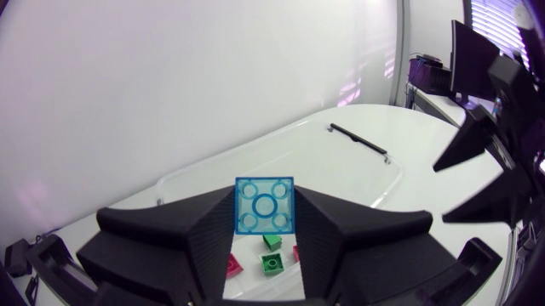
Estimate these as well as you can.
lens-to-spot at (x=278, y=145) distance ... 0.30 metres
spatial distance the spot at (x=124, y=147) to the spot at (x=117, y=164) ... 0.05 metres
the spot at (x=403, y=121) z distance from camera ... 0.65 metres
camera range to the spot at (x=117, y=164) ... 0.39 metres
the spot at (x=191, y=122) depth (from camera) ... 0.49 metres
the spot at (x=135, y=29) distance from lens ... 0.31 metres
depth of the spot at (x=124, y=147) ... 0.40 metres
